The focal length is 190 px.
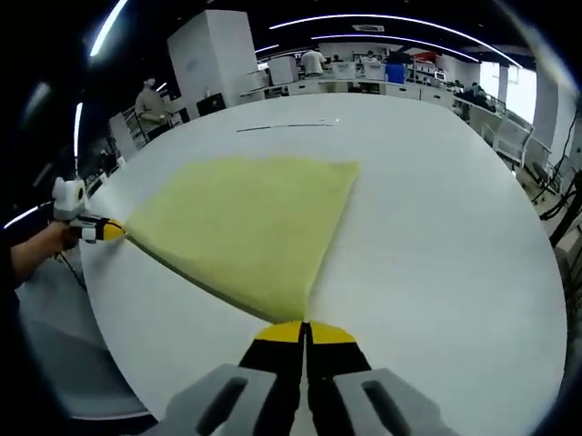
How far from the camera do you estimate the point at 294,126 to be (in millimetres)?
421

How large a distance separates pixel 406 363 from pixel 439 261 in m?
0.092

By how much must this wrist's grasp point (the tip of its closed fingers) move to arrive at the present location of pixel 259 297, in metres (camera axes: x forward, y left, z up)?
(0.011, 0.043, 0.005)

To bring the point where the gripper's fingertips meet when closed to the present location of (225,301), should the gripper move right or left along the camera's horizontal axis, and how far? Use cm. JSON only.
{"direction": "left", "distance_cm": 7.5}

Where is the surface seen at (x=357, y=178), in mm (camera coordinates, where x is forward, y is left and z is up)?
(230, -72, 69)

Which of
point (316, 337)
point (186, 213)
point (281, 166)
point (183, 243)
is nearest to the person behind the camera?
point (316, 337)

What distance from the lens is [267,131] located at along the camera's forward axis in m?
0.431

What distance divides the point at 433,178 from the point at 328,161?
15.6cm

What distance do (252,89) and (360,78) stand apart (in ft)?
4.654

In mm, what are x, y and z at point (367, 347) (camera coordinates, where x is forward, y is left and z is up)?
(105, -44, -76)

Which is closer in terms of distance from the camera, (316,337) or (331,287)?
(316,337)

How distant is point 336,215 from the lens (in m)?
0.187

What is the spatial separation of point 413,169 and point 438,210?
8.7 centimetres

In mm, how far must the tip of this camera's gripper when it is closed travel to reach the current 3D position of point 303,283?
23

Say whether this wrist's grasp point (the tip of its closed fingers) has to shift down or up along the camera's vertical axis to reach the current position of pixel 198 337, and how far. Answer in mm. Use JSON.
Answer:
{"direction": "down", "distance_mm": 31}

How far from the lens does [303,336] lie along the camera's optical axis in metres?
0.088

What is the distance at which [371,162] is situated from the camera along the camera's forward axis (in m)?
0.255

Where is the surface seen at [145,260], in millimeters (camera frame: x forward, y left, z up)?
(193, 209, -38)

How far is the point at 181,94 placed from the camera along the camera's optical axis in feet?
6.906

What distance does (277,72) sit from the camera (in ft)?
5.734

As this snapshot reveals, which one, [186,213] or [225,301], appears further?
[186,213]

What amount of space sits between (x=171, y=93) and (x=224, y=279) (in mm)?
3829

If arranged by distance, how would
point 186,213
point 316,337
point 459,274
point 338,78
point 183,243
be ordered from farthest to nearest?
point 338,78
point 186,213
point 183,243
point 459,274
point 316,337

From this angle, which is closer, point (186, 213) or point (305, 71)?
point (186, 213)

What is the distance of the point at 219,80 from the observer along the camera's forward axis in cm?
187.5

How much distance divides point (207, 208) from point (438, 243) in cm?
27.0

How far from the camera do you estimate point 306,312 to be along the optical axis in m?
0.129
